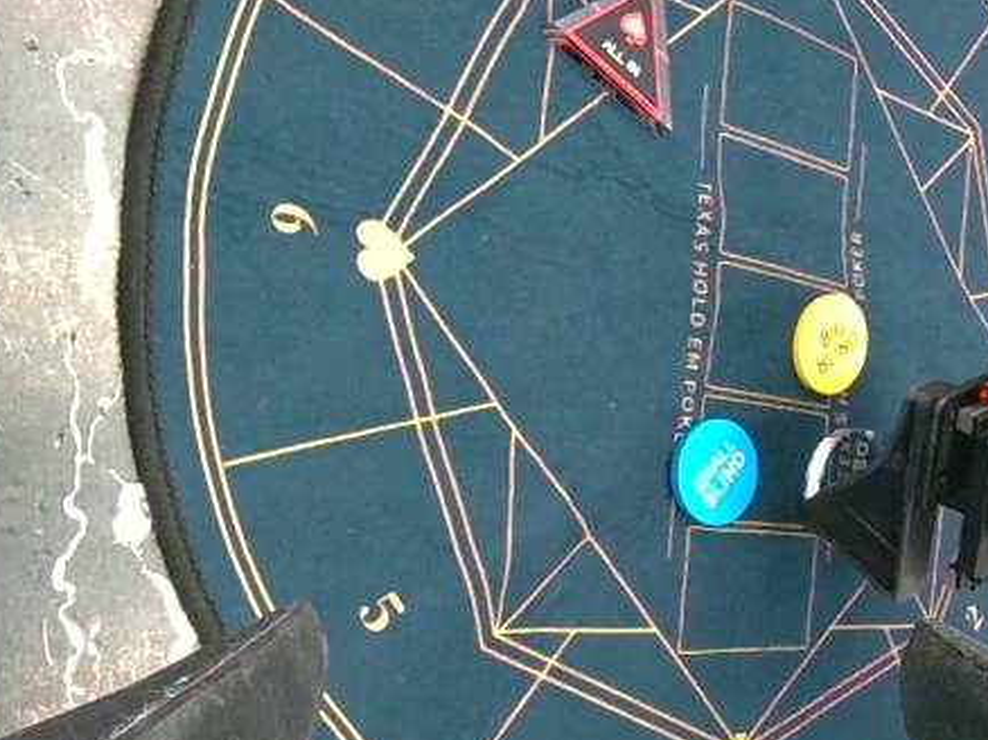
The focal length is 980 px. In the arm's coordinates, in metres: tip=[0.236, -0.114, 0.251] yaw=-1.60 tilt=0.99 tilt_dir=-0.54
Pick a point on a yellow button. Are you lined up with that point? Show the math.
Yellow button: at (831, 328)
Where the gripper would land if lowered straight down: (207, 510)
Offset right in the image ≈ 0.302 m
Offset up in the image ≈ 0.081 m
Image right, in the arm's axes = (cos(yaw), sin(yaw)) = (cos(-1.60), sin(-1.60)) = (-0.029, -1.000)
Image up, in the arm's axes = (-sin(yaw), cos(yaw)) = (1.000, -0.029)
Move = offset right × image right + offset up × image up = 0.302 × (-0.029, -1.000) + 0.081 × (1.000, -0.029) = (0.072, -0.304) m
New position = tip + move = (0.236, -0.114) + (0.072, -0.304) = (0.308, -0.418) m
Distance to move = √(0.072² + (-0.304)²) = 0.312 m
Lined up (within 0.02 m)? 0.312 ≥ 0.02, so no
